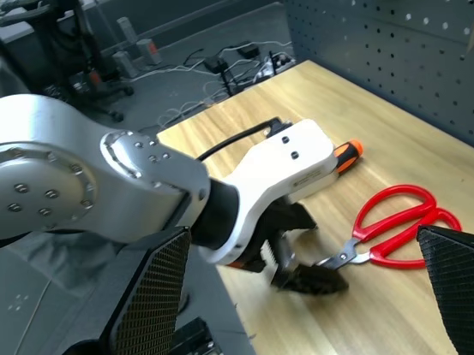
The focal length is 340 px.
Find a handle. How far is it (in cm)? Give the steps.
Pixel: (364, 234)
Opposite edges: (354, 224), (427, 191)
Size in pixels = sqrt((427 - 354)^2 + (224 - 191)^2) = 80 px
Actual size ≈ 7.7 cm
Distance = focal length * actual size / size in pixels = 340 * 7.7 / 80 = 32.7 cm
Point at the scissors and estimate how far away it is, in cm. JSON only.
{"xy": [427, 211], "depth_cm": 30.7}
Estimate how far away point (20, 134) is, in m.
0.142
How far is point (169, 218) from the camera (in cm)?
20.1
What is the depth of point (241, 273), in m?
0.324
